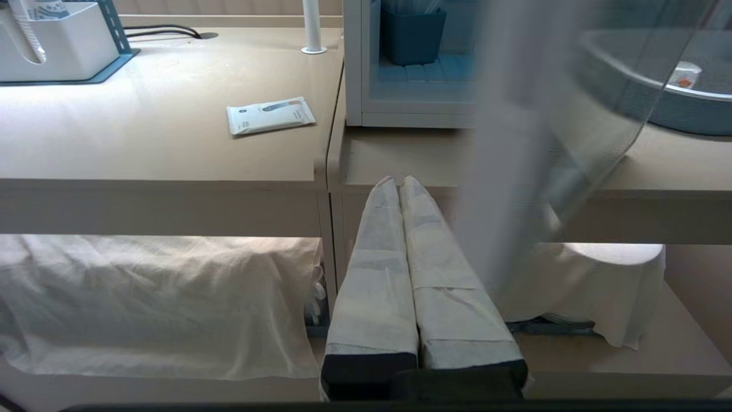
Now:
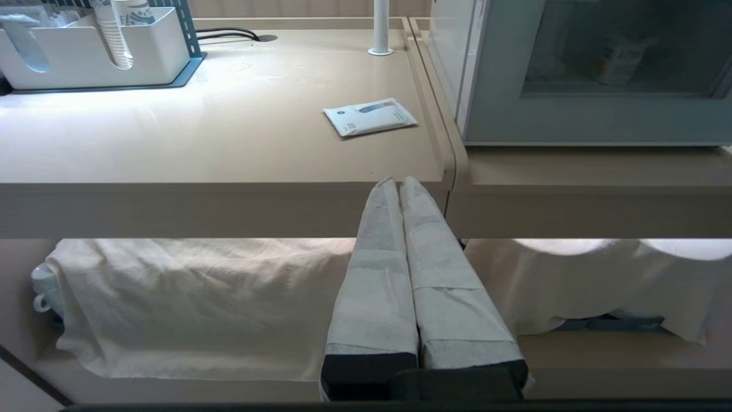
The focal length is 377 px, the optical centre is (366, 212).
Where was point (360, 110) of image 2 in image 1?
[264, 108]
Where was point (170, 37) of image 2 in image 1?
[87, 33]
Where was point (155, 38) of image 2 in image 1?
[67, 33]
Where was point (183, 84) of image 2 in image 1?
[101, 81]
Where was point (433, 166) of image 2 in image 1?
[312, 165]
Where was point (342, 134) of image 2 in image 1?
[233, 132]
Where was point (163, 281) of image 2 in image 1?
[89, 277]
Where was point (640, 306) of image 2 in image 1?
[570, 310]
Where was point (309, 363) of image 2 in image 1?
[236, 361]
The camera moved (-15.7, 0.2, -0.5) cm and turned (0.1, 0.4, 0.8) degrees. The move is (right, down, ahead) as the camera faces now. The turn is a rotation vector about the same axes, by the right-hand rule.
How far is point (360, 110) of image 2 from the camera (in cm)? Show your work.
Same point in image 1: (264, 108)
Lens distortion: small
Corrected for the turn = (264, 108) rotated by (-0.1, -0.4, -0.8) degrees = (260, 110)
Parallax in x = 260 - 360 = -100 px
Pixels from centre = 260 - 366 = -106 px
Depth = (focal length × move right - pixels from centre × move ahead) / parallax = (377 × (-15.7) - (-106) × (-0.5)) / (-100) = (-5918.9 - 53) / (-100) = -5971.9 / (-100) = 59.7 cm
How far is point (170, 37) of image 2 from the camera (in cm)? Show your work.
Same point in image 1: (87, 33)
Lens distortion: small
Corrected for the turn = (87, 33) rotated by (-0.1, -0.4, -0.8) degrees = (81, 37)
Parallax in x = 81 - 170 = -89 px
Pixels from centre = 81 - 366 = -285 px
Depth = (focal length × move right - pixels from centre × move ahead) / parallax = (377 × (-15.7) - (-285) × (-0.5)) / (-89) = (-5918.9 - 142.5) / (-89) = -6061.4 / (-89) = 68.1 cm
